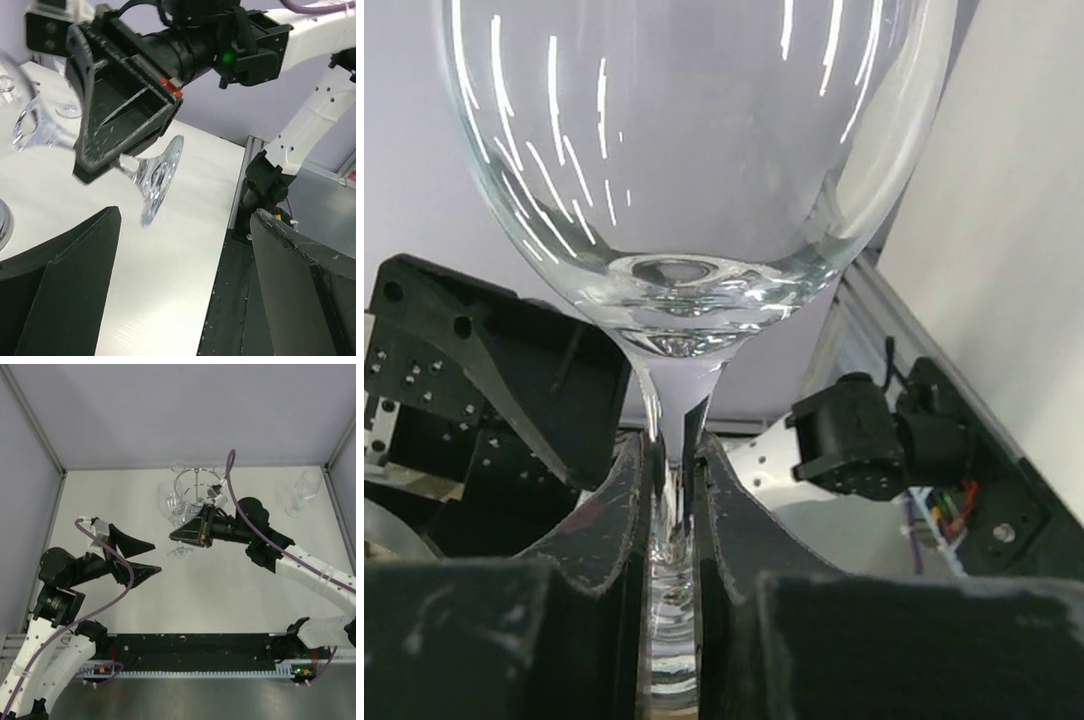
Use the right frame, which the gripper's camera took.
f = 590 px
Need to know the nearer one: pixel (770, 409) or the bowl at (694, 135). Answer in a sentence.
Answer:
When pixel (770, 409) and the bowl at (694, 135) are compared by distance to the camera, the closer is the bowl at (694, 135).
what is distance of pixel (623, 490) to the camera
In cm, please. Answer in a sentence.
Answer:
Seen from the camera, pixel (623, 490) lies at a depth of 10.1 cm.
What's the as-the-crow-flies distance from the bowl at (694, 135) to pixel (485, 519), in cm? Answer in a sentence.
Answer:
The straight-line distance between the bowl at (694, 135) and pixel (485, 519) is 20.8 cm.
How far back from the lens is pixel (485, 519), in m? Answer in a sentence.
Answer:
Pixel (485, 519) is at a depth of 0.243 m.
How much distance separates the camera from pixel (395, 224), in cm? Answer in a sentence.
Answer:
The camera sees pixel (395, 224) at a depth of 60.8 cm.
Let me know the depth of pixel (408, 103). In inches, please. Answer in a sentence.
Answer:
From the lens, pixel (408, 103) is about 21.5 in away.
